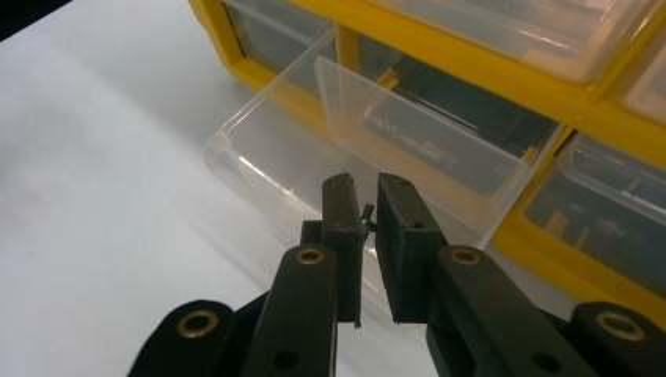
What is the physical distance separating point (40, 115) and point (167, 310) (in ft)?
0.81

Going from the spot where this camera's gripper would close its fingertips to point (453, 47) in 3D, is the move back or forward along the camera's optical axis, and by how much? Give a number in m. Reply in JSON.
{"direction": "forward", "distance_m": 0.032}

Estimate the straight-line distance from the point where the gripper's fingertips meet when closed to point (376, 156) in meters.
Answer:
0.11

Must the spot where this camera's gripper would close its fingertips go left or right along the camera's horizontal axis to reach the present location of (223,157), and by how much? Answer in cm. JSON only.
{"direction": "left", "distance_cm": 5.7}

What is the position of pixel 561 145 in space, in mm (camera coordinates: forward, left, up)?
(148, -100, 19)

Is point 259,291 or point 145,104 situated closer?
point 259,291

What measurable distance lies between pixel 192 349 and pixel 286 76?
0.463 feet

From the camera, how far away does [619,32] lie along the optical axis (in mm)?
107

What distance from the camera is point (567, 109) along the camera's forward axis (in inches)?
4.99

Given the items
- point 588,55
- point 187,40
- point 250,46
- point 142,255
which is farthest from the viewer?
point 187,40

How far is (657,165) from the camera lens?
0.389ft

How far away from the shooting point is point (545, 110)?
0.436 feet

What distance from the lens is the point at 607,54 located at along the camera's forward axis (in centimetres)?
11.3

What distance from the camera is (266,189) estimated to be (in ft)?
0.84

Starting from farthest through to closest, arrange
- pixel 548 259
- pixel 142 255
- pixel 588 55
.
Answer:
1. pixel 142 255
2. pixel 548 259
3. pixel 588 55

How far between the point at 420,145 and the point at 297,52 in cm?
11.5

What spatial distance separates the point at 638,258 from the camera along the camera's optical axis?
0.536 ft

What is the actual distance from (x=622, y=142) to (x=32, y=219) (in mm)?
371

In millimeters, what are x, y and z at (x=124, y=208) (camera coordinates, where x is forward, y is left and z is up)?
(262, 160, -16)

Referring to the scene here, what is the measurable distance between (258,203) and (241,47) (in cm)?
13.7

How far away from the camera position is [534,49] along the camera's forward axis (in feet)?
0.42

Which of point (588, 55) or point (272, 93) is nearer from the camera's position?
point (588, 55)

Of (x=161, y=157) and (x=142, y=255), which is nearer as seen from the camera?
(x=142, y=255)

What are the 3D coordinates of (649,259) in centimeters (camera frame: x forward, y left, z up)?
(16.0, -14.9, -3.4)

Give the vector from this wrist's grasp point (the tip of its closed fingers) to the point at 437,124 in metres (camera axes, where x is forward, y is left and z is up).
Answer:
(0.042, -0.039, 0.035)

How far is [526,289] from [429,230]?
16.9 centimetres

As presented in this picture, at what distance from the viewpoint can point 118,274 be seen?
0.778 ft
